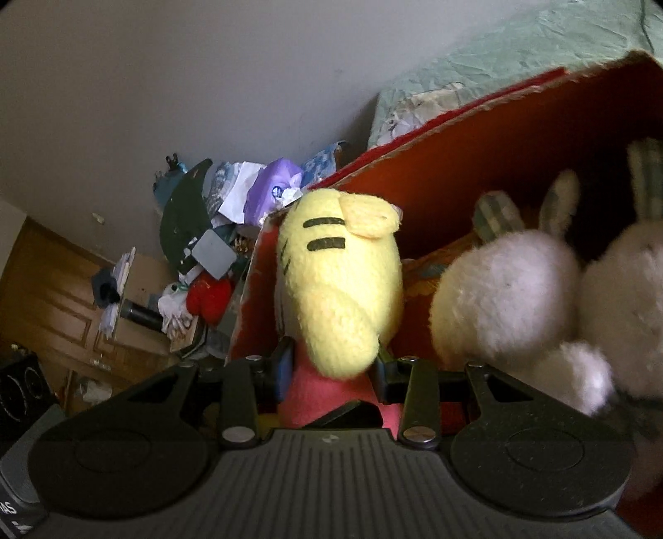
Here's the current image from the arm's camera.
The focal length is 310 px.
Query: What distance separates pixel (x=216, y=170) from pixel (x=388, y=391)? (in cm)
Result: 66.3 centimetres
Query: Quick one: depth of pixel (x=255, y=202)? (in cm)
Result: 54.8 centimetres
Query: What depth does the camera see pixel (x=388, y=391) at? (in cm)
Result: 9.6 centimetres
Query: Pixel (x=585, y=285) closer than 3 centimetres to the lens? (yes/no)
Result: No
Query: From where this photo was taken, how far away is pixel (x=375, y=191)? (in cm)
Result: 19.3 centimetres
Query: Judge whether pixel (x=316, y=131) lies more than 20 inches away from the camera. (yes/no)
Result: Yes
